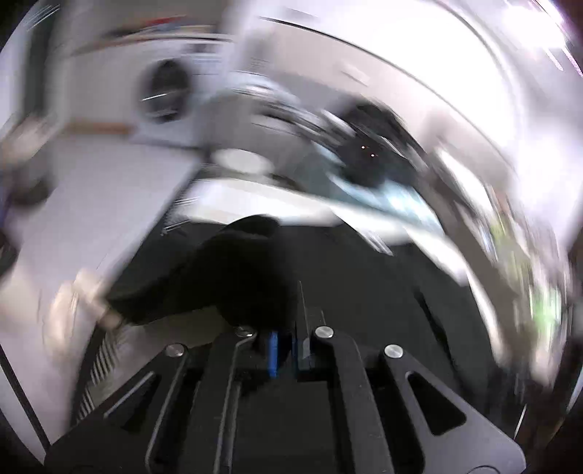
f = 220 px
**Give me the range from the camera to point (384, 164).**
0.806 meters

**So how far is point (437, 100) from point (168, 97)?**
2.935 meters

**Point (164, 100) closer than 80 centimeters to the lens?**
nope

